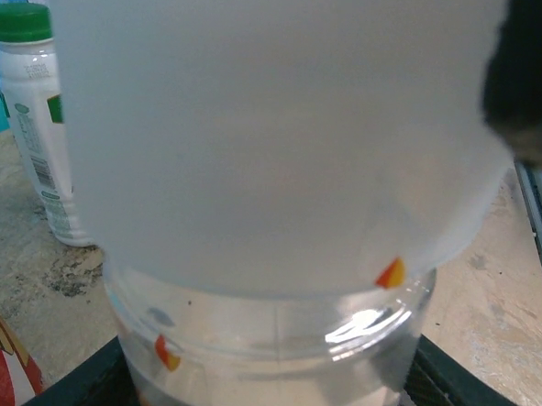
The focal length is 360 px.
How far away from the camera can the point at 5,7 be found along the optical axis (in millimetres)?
237

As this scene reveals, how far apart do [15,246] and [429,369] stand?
1.268 ft

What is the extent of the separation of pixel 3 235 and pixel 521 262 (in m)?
0.515

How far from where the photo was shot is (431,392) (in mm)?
64

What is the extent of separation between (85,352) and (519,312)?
0.351 m

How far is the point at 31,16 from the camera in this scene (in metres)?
0.234

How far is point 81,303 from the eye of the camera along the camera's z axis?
0.290 meters

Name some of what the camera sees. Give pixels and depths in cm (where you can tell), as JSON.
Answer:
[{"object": "clear bottle", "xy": [273, 352]}, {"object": "dark green cap", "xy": [16, 22], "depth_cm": 23.1}, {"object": "white bottle", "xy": [49, 149], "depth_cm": 27.3}]

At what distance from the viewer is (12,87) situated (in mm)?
249

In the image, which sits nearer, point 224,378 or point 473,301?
point 224,378

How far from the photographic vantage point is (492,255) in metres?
0.360

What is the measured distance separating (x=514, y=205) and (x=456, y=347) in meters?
0.242

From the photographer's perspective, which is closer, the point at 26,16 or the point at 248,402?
the point at 248,402

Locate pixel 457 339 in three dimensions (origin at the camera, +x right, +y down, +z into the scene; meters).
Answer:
(0.147, 0.108, 0.281)

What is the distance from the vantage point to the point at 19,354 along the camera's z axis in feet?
0.676

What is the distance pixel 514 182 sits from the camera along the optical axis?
47.2cm

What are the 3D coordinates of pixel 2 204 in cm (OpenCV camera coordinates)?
(-29.6, 0.2, 38.5)

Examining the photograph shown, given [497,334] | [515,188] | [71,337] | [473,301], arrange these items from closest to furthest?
[71,337] < [497,334] < [473,301] < [515,188]
